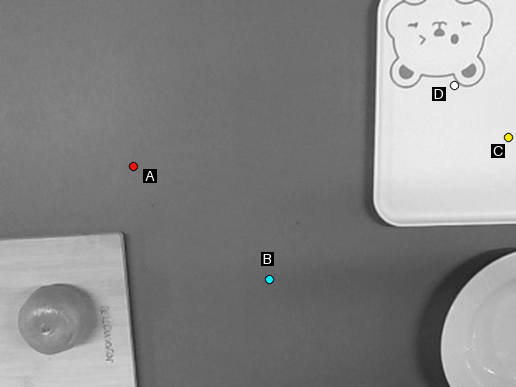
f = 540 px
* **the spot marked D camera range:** 62cm
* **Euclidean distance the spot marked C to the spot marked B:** 31cm
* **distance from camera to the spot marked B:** 63cm
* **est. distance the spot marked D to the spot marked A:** 37cm
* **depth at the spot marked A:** 61cm
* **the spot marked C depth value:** 63cm
